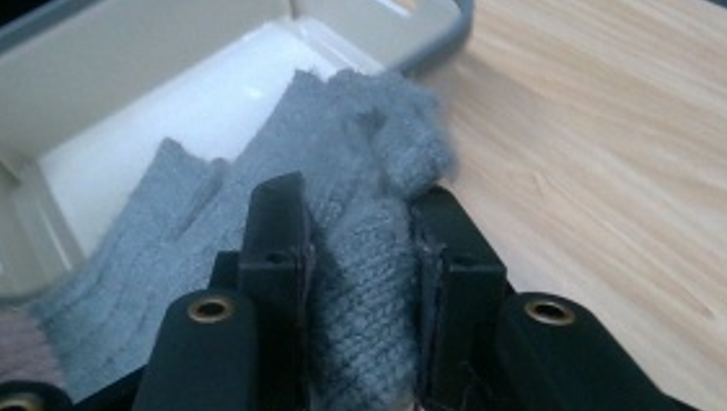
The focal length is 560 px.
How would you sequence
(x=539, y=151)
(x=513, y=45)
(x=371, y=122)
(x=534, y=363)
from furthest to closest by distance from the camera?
1. (x=513, y=45)
2. (x=539, y=151)
3. (x=371, y=122)
4. (x=534, y=363)

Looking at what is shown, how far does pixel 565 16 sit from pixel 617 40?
38mm

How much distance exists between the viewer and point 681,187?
30.9 centimetres

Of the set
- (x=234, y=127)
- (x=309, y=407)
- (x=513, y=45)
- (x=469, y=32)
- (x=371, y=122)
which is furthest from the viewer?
(x=513, y=45)

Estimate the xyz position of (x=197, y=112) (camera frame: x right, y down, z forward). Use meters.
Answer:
(-0.112, -0.063, 0.367)

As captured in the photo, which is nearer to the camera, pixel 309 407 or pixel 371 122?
pixel 309 407

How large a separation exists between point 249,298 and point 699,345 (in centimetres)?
24.9

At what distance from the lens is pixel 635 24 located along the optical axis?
0.384 m

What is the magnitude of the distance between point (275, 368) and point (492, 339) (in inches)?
1.17

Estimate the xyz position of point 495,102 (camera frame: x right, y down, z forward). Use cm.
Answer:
(7.9, -6.3, 35.5)

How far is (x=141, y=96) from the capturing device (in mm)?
379

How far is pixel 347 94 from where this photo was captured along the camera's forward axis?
12.4 centimetres

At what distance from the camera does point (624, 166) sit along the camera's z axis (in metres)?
0.319

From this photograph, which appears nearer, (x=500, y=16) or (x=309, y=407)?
(x=309, y=407)

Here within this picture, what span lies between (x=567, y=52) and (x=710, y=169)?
0.362ft

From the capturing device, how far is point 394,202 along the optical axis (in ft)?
0.323

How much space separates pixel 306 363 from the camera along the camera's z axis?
0.273 ft

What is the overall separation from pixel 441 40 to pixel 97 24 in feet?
0.710

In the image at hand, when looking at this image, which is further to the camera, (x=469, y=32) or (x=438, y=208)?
(x=469, y=32)

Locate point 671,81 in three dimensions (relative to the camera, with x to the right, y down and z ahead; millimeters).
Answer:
(178, -73, 352)

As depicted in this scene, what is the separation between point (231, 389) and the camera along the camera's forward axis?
0.056m

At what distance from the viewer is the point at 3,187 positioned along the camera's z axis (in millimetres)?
329

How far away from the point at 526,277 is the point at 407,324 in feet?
0.684
